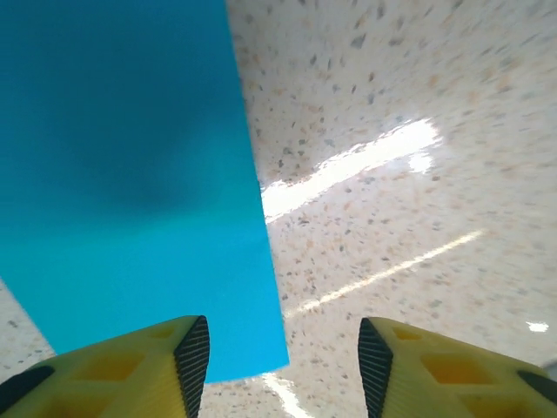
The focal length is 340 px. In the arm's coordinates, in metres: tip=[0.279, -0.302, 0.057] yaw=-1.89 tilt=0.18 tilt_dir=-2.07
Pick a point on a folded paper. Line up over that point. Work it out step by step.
Folded paper: pixel (131, 174)
Going straight down, the gripper lands at: (263, 238)
Offset right in the image ~ -0.043 m
Offset up in the image ~ 0.031 m
Image right, in the arm's axes = (cos(yaw), sin(yaw)) = (cos(-1.89), sin(-1.89)) = (-0.314, -0.949)
Image up, in the arm's axes = (-sin(yaw), cos(yaw)) = (0.949, -0.314)
Move = offset right * image right + offset up * image up = -0.043 * (-0.314, -0.949) + 0.031 * (0.949, -0.314) = (0.043, 0.031) m
New position = tip + move = (0.279, -0.302) + (0.043, 0.031) = (0.322, -0.271) m
Length of the move = sqrt(0.043**2 + 0.031**2) = 0.053 m
Lined up to begin with (within 0.02 m)? 0.053 >= 0.02, so no
